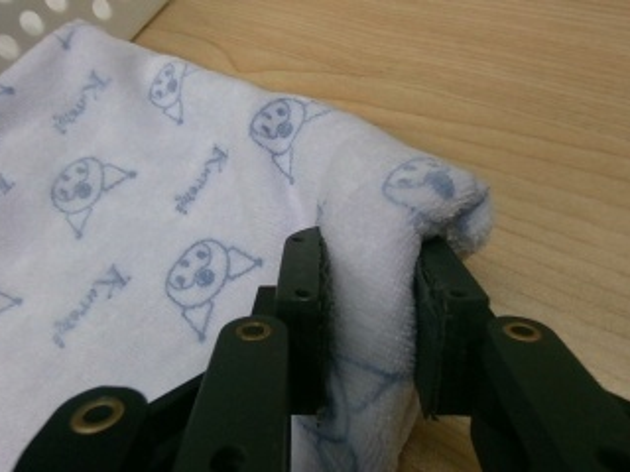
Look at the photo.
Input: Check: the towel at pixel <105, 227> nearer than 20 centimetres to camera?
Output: yes
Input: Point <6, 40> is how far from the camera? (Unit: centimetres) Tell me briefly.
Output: Depth: 18.0 centimetres.
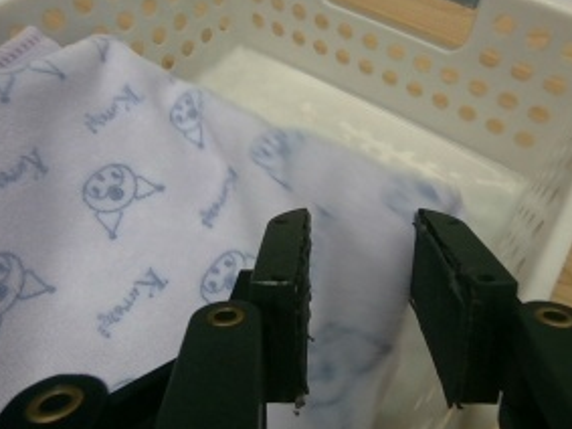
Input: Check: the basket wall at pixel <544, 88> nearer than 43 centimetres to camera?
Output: yes
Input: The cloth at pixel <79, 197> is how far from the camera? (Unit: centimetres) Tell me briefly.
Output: Depth: 16.4 centimetres.
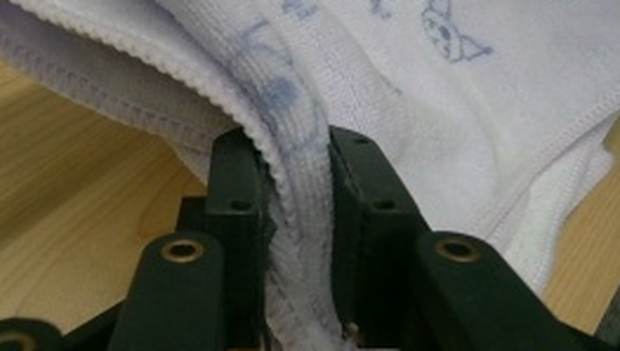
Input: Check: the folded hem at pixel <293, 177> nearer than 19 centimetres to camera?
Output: yes
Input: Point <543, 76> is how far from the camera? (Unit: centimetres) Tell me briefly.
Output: Depth: 19.7 centimetres.
